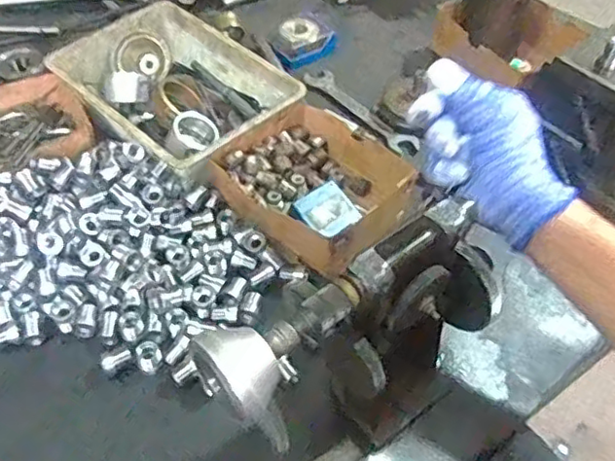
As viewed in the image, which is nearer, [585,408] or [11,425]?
[11,425]

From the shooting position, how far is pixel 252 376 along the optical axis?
0.306 meters

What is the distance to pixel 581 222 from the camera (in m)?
0.428

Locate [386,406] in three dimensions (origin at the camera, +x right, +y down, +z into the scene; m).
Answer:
(0.061, 0.136, 0.485)

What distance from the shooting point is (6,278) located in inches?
20.90

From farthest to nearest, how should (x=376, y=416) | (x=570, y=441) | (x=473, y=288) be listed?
1. (x=570, y=441)
2. (x=376, y=416)
3. (x=473, y=288)

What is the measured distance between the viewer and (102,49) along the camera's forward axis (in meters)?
0.703

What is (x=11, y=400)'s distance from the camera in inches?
18.50

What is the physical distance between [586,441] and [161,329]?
2.896 ft

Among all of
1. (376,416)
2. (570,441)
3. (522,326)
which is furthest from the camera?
(570,441)

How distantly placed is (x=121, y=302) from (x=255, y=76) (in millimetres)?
298

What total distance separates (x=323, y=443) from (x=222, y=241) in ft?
0.681

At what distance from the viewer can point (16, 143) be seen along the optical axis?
0.637 metres

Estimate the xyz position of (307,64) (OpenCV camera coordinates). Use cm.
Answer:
(-0.2, -20.5, 77.9)

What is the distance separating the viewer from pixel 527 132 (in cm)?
43.7

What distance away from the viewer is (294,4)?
0.871 metres

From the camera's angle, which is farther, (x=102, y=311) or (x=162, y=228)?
(x=162, y=228)

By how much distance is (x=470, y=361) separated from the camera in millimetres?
523

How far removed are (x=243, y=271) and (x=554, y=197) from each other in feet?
0.855

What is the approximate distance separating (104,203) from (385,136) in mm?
319

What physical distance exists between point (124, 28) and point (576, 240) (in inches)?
20.97

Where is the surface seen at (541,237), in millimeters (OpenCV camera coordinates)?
(160, 5, 444)

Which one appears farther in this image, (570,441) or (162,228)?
(570,441)
